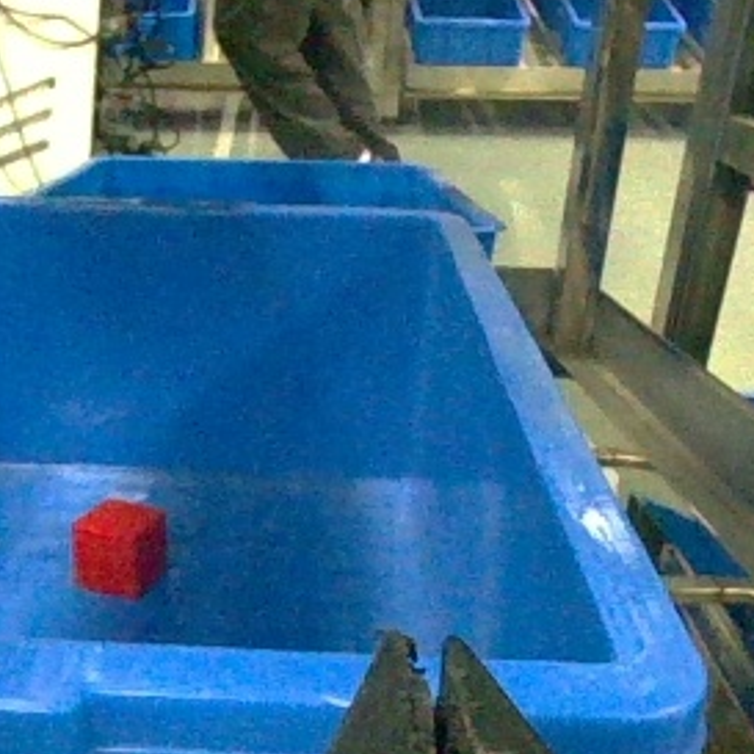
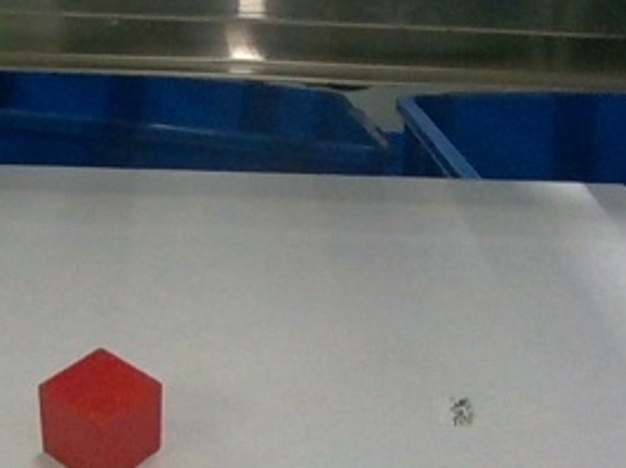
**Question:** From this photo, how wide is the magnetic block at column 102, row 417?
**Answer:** Somewhere near 53 millimetres.

